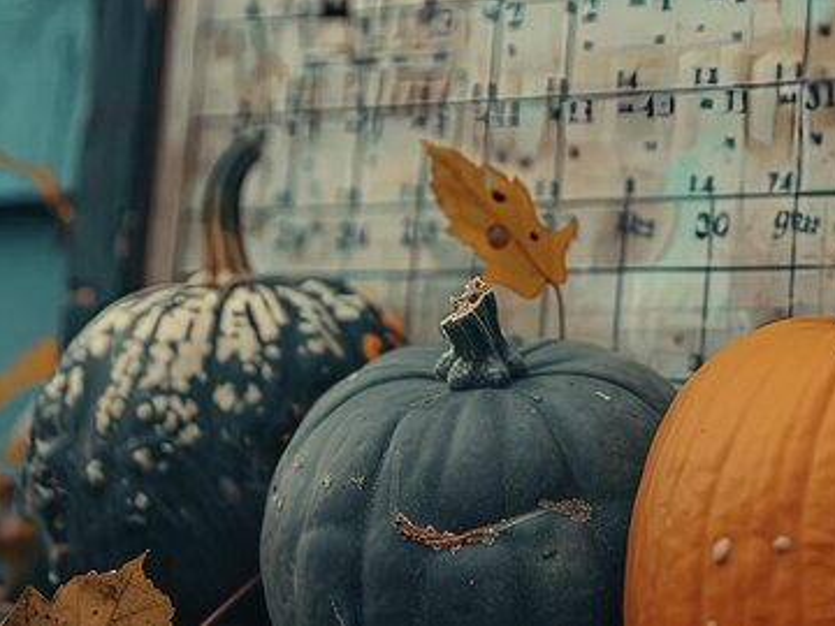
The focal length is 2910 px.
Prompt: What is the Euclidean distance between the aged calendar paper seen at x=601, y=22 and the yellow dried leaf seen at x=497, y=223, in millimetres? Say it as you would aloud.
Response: One hundred thirty-four millimetres.

